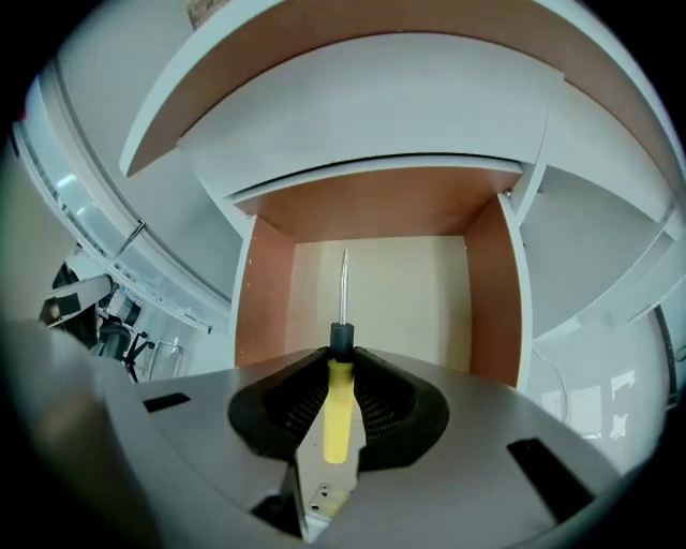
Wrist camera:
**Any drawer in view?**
Yes.

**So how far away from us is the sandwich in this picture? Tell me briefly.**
I don't see any sandwich in this image.

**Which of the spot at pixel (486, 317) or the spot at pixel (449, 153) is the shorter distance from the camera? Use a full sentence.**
Out of the spot at pixel (486, 317) and the spot at pixel (449, 153), closest to the camera is the spot at pixel (449, 153).

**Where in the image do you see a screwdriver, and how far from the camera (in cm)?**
(338, 417), 10.1 centimetres

